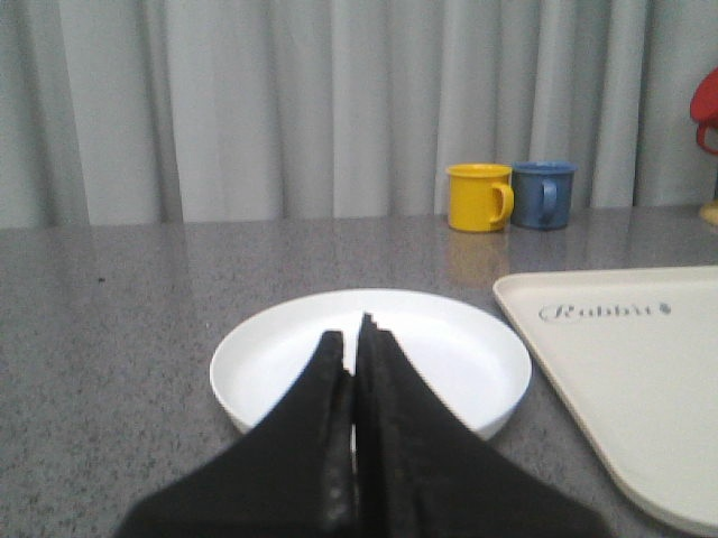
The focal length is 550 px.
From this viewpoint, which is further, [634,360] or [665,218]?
[665,218]

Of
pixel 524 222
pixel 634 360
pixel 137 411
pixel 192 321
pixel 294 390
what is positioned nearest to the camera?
pixel 294 390

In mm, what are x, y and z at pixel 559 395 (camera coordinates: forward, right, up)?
(302, 109, -82)

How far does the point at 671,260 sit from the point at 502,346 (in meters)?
0.28

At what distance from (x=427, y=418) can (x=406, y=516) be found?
0.066 ft

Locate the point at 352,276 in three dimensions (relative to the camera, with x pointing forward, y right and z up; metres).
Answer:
(0.517, -0.007, -0.030)

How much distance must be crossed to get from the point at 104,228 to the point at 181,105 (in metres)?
0.19

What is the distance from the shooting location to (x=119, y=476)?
25.8 centimetres

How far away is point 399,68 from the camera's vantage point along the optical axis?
2.283 feet

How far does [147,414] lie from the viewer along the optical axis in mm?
307

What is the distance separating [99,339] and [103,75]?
0.40 m

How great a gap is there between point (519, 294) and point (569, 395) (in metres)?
0.16

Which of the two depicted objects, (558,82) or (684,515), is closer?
(684,515)

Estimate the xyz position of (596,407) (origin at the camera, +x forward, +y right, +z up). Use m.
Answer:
(0.295, 0.126, -0.087)

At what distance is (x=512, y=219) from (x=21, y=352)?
1.714 ft

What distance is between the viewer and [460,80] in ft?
2.24

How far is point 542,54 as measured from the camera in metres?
0.68

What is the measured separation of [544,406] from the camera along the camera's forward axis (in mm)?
304

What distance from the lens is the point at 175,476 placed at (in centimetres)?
25.7

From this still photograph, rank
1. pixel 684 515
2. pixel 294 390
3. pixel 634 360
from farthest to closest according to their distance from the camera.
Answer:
pixel 634 360 > pixel 684 515 > pixel 294 390

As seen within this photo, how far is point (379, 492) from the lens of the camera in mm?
77

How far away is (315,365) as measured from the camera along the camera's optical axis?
0.346 ft
